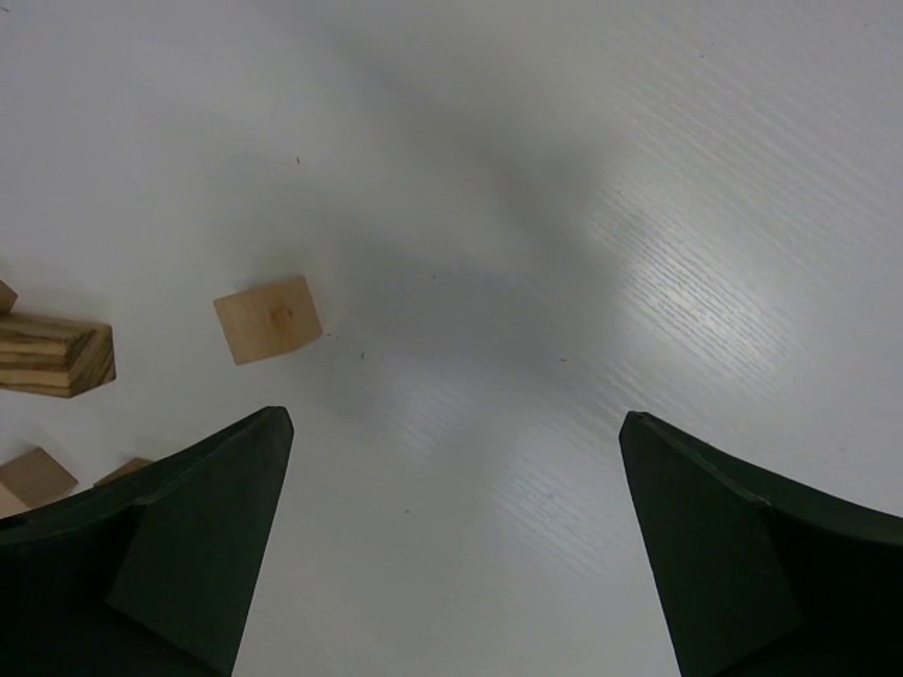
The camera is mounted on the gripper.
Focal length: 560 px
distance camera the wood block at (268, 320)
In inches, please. 9.0in
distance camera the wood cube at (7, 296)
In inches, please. 11.0in
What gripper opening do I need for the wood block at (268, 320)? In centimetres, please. 3.9cm
